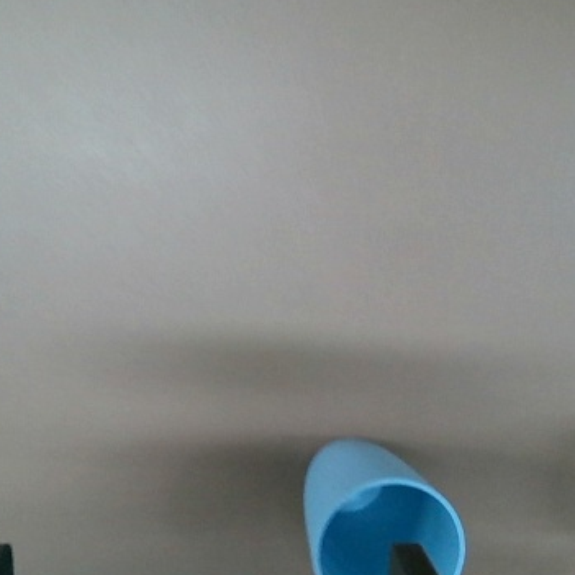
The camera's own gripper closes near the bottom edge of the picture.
the blue cup fingertip range	20.7 centimeters.
